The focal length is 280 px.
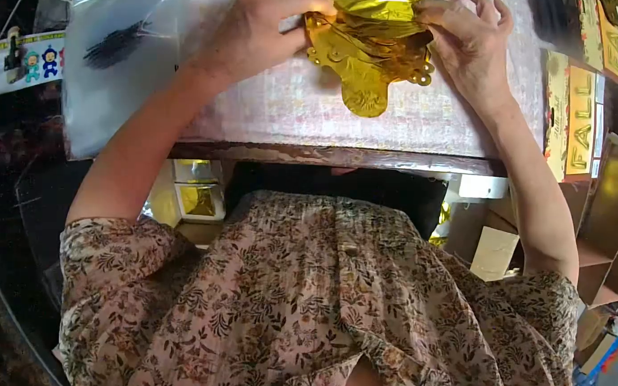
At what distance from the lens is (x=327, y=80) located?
0.284 meters

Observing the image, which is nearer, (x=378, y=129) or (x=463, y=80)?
(x=463, y=80)

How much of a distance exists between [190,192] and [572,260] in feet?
3.670

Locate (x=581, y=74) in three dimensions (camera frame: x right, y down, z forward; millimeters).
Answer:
(408, -180, 229)

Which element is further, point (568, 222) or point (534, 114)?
point (534, 114)

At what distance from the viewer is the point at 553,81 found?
0.245 m

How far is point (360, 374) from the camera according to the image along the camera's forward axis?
0.597 ft

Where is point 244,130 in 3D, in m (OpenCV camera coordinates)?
(-0.072, -0.068, 0.296)

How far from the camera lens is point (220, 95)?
0.292 m

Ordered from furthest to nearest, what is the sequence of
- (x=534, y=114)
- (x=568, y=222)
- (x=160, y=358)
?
(x=534, y=114), (x=568, y=222), (x=160, y=358)

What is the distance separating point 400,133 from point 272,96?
0.490 ft

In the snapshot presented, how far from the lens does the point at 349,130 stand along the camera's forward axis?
29.4cm

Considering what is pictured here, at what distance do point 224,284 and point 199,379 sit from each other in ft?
0.311

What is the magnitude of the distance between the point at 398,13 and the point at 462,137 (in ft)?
0.548

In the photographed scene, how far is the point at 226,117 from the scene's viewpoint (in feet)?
0.968

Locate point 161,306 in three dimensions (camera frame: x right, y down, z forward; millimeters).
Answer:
(-147, 111, 226)

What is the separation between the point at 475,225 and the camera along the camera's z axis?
0.933 m

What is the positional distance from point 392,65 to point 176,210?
0.981 meters

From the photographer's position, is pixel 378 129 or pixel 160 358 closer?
pixel 160 358

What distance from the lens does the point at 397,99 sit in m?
0.285

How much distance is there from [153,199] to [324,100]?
2.556 ft

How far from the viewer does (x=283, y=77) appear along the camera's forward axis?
28.6 centimetres

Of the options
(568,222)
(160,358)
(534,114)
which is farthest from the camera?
(534,114)
